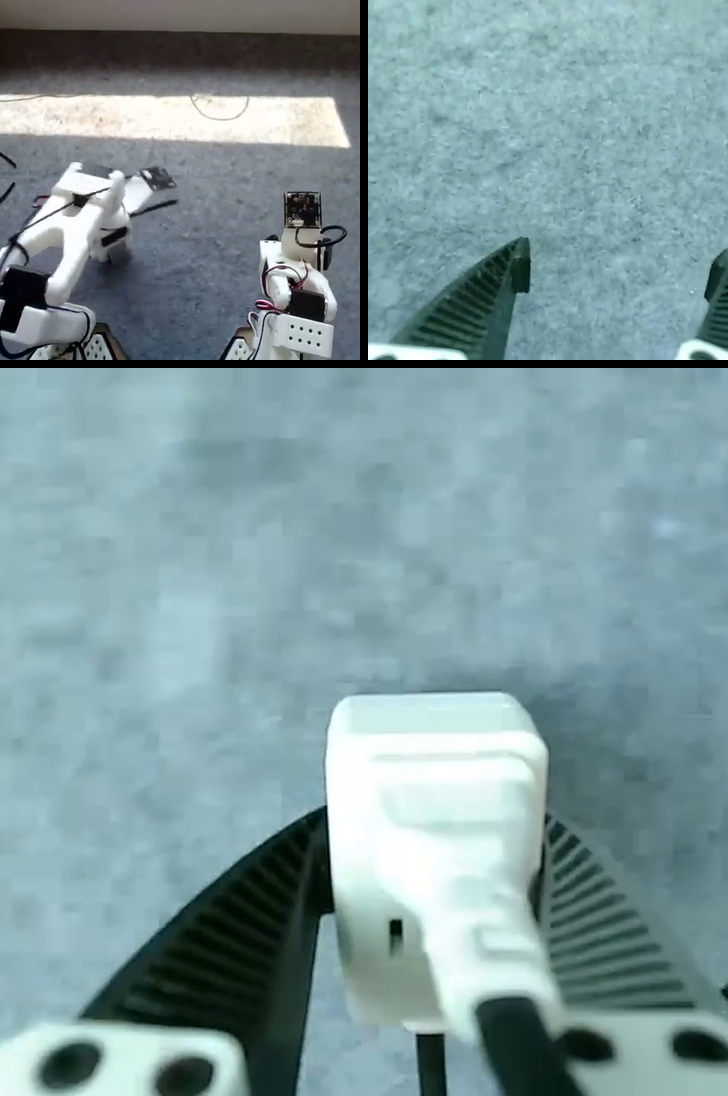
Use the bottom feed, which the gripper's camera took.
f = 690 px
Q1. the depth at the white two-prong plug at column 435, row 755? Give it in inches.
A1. Depth: 3.8 in.

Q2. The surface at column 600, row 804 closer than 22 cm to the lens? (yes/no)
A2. yes

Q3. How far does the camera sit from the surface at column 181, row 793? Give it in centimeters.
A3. I'd estimate 13.0 cm.

